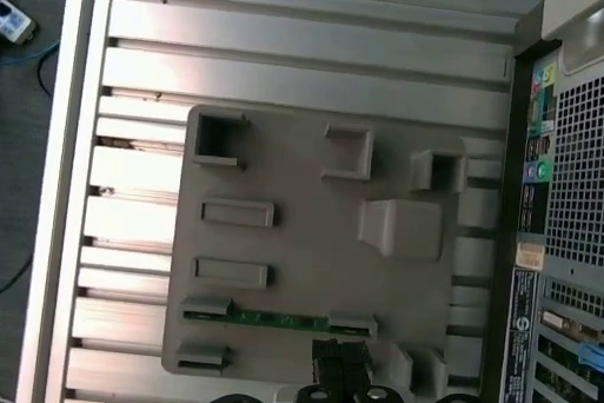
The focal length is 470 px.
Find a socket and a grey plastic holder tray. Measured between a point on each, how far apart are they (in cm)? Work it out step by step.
Socket: pixel (14, 26), depth ~ 119.1 cm
Grey plastic holder tray: pixel (316, 220), depth ~ 36.2 cm
Gap in the image plane ~ 88.1 cm
Depth gap = 119.1 - 36.2 = 82.9 cm
Total distance = sqrt(gap in the image plane**2 + depth gap**2) = sqrt(88.1**2 + 82.9**2) = 121.0 cm
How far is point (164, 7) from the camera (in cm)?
37.2
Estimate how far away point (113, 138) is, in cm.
37.2
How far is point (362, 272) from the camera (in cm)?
36.3
